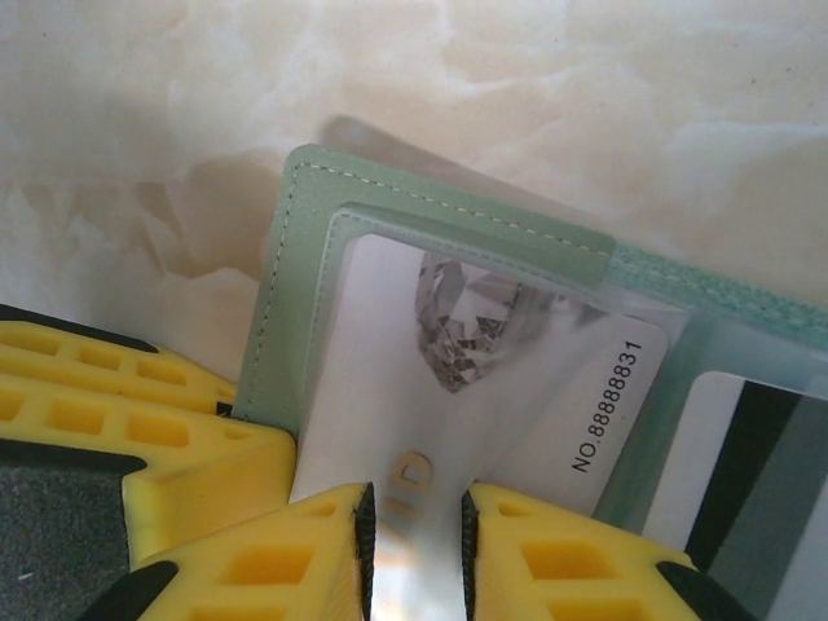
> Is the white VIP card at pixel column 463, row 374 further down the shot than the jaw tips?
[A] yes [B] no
[B] no
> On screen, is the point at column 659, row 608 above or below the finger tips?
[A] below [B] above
[A] below
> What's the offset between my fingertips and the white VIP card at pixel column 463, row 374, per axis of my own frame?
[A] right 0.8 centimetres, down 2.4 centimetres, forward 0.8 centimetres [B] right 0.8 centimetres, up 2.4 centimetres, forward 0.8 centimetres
[B] right 0.8 centimetres, up 2.4 centimetres, forward 0.8 centimetres
